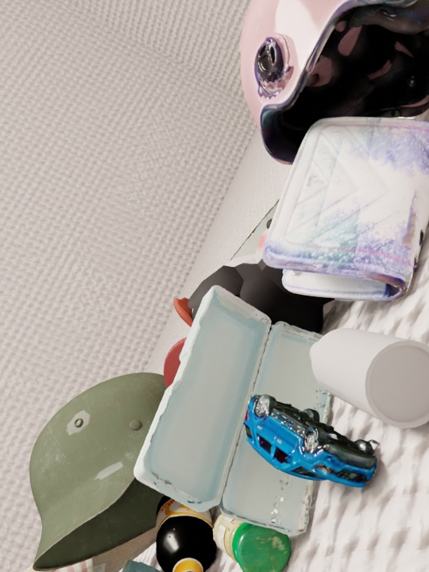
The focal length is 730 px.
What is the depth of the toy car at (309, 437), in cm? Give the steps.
Endpoints: (243, 423), (377, 467)
Physical size ≈ 9.7 cm
Size in the image = sqrt((377 - 243)^2 + (467 - 423)^2) = 141 px
Depth = focal length * physical size / size in the image = 730 * 9.7 / 141 = 50.2 cm
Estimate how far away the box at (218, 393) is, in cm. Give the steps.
Endpoints: (279, 322), (202, 511)
Physical size ≈ 16.6 cm
Size in the image = sqrt((279 - 202)^2 + (511 - 322)^2) = 204 px
Depth = focal length * physical size / size in the image = 730 * 16.6 / 204 = 59.4 cm
